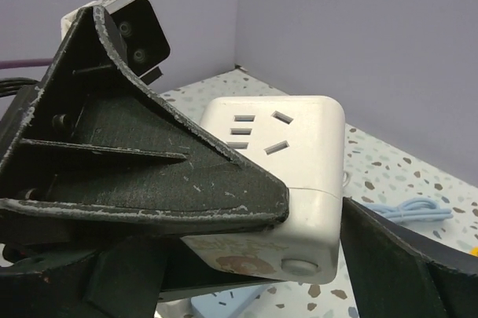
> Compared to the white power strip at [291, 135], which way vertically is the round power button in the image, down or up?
Down
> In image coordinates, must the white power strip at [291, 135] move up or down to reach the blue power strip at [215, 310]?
Down
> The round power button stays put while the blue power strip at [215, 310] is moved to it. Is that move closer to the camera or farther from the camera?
Closer
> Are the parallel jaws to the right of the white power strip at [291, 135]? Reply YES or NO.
NO
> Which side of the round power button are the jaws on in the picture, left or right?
Left
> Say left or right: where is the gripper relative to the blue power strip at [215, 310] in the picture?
Right
